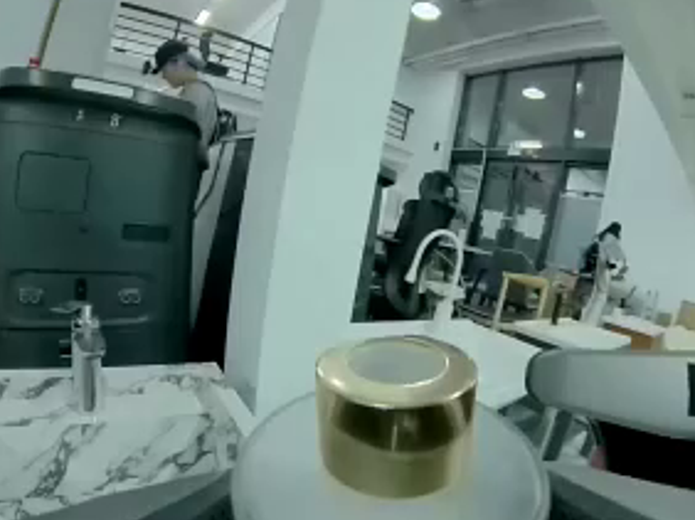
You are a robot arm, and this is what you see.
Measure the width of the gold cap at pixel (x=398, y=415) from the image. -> Looks like 1.1 in.
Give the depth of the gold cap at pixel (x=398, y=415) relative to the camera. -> That's 2.2 in.
